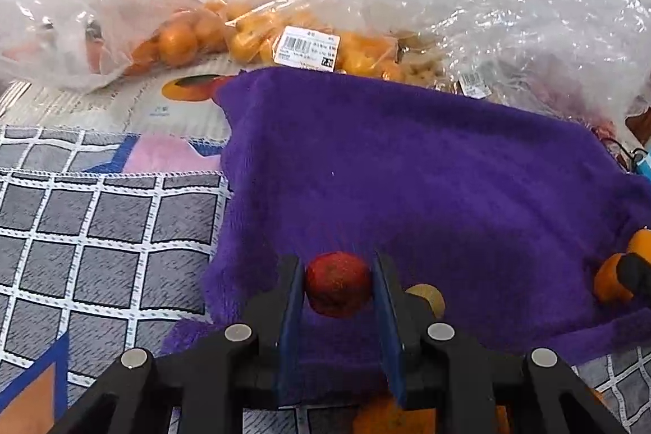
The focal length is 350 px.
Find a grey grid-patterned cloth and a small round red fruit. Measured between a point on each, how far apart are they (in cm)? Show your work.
Grey grid-patterned cloth: pixel (51, 239), depth ≈ 14.8 cm
Small round red fruit: pixel (338, 282), depth ≈ 11.0 cm
Difference across the image ≈ 16.7 cm
Depth difference = 14.8 - 11.0 = 3.8 cm
Total distance = √(difference across the image² + depth difference²) = √(16.7² + 3.8²) = 17.1 cm
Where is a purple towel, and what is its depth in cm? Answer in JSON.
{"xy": [427, 177], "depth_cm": 23.8}
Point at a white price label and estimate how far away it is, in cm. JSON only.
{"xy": [307, 46], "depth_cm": 28.1}
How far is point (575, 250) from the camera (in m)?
0.217
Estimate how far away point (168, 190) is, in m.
0.190
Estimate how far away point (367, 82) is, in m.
0.250
